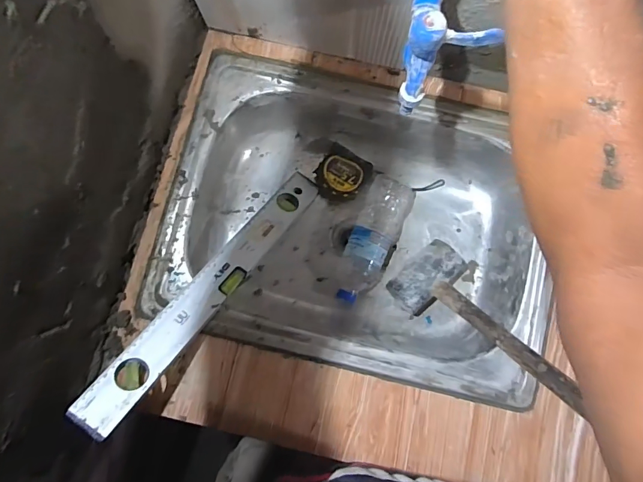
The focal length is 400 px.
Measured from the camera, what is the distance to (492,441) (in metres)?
0.517

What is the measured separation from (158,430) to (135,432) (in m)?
0.089

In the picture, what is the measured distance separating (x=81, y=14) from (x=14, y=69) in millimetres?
90

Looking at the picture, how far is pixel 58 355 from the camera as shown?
45.0cm

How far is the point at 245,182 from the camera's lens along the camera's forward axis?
69.4 centimetres

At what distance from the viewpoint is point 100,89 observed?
0.418 metres

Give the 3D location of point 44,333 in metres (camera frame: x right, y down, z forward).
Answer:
(-0.286, 0.095, 0.417)

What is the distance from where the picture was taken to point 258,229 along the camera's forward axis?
0.600 m

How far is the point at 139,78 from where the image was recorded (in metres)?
0.489

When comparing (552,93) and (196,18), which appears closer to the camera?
(552,93)

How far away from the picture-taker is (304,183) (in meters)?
0.679

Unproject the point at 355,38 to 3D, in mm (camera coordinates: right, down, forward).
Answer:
(46, -271, 541)

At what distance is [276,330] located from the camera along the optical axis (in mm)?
538

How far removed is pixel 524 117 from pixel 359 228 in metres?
0.401

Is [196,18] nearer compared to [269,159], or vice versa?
[196,18]

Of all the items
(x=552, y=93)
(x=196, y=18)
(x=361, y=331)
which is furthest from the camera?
(x=361, y=331)

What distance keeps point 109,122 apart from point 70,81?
0.243 feet

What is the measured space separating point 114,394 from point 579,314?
1.467 feet

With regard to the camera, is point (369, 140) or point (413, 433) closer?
point (413, 433)

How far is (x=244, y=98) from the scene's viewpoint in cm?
59.7

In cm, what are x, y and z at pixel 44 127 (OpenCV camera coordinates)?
(-24.3, -9.9, 35.5)

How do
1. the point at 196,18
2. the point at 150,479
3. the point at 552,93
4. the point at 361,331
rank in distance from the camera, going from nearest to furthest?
1. the point at 552,93
2. the point at 196,18
3. the point at 361,331
4. the point at 150,479

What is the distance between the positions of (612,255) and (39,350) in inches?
19.74
